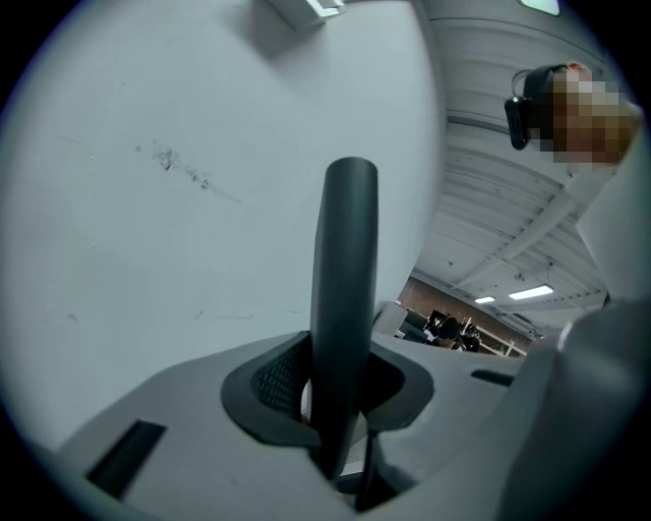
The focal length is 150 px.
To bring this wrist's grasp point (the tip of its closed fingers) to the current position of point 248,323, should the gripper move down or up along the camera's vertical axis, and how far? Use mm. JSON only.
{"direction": "down", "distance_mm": 54}

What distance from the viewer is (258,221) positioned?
0.182 m

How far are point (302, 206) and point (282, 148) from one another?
8.6 centimetres

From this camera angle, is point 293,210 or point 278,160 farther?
point 293,210

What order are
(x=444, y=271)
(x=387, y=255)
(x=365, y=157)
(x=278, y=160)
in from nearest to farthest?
1. (x=278, y=160)
2. (x=365, y=157)
3. (x=387, y=255)
4. (x=444, y=271)

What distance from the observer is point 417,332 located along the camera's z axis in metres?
2.758

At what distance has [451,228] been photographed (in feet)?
7.313

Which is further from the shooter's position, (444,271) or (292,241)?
(444,271)

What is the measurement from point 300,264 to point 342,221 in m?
0.206

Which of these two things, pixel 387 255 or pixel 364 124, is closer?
pixel 364 124

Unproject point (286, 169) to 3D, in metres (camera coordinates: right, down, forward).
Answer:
(-0.050, -0.116, 0.178)

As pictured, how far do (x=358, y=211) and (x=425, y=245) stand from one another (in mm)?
4148

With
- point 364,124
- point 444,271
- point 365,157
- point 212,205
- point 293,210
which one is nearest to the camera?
point 212,205

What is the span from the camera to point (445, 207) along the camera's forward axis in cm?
189.8

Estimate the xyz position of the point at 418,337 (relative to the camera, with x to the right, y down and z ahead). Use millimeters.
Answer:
(1927, 1616, 2705)

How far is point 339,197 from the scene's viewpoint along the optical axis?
7.6cm

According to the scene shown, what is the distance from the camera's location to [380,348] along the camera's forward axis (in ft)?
0.262

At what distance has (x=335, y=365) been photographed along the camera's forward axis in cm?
7.2

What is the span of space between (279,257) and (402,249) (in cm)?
82.2

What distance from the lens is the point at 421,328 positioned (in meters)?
2.887

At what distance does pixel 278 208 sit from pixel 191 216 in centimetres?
10.4

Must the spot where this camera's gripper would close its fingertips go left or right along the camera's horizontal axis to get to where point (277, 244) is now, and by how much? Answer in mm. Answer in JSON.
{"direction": "left", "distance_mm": 79}

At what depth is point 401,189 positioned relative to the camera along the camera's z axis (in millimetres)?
497

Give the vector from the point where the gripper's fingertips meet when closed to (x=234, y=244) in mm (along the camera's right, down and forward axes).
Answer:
(-118, -71, 60)

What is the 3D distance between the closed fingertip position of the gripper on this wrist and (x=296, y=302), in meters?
0.215

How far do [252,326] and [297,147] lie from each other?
28.8cm

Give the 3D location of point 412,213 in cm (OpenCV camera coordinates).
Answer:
(47.0, -25.2, 75.0)
